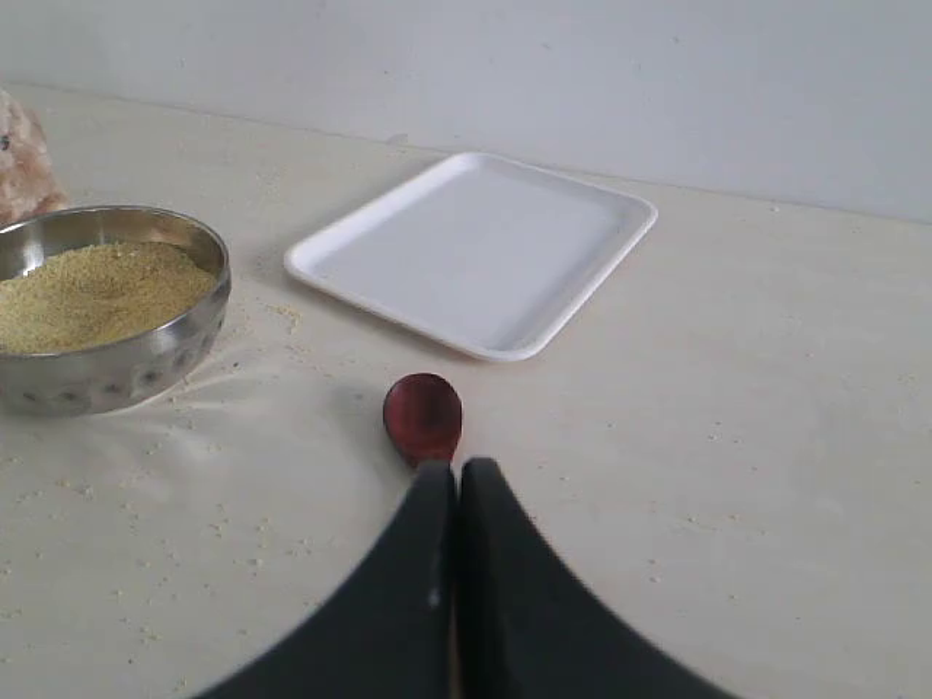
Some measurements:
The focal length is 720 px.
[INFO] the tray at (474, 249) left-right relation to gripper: right
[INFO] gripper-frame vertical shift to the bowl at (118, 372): 6.5 cm down
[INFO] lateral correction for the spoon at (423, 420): 1.8 cm left
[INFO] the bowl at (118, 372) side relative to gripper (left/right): left
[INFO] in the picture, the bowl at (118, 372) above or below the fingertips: above
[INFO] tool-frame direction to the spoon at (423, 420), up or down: down
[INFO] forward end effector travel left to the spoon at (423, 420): 22.9 cm
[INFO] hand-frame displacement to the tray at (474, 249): 1.3 cm right / 6.7 cm down / 42.2 cm forward
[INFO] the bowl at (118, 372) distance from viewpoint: 32.8 cm
